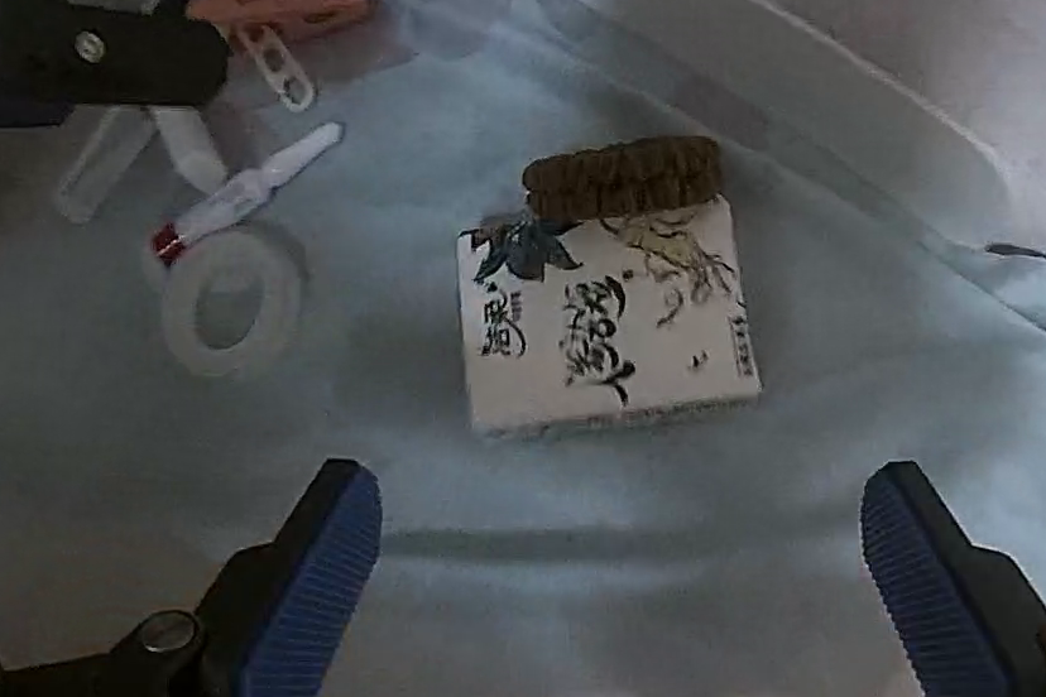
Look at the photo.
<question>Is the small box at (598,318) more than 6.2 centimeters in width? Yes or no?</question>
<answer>No.</answer>
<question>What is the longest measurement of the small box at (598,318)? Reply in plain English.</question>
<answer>close to 6 centimeters</answer>
